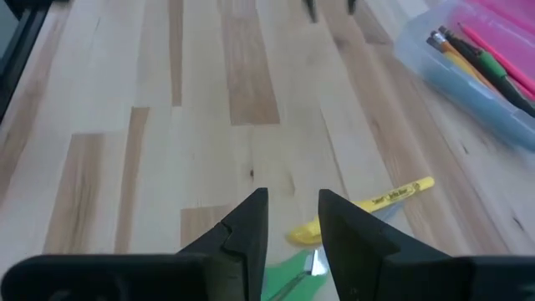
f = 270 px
> If the image were mirrored left-to-right, which side would the thin yellow pencil at <393, 198> be on relative to the small green-handled scissors at <292, 276>, left or right?
Left
> If your gaze crosses the photo side to side and lands on the small green-handled scissors at <292, 276> earlier than the thin yellow pencil at <393, 198>, which edge is it heading toward, right or left?
Right
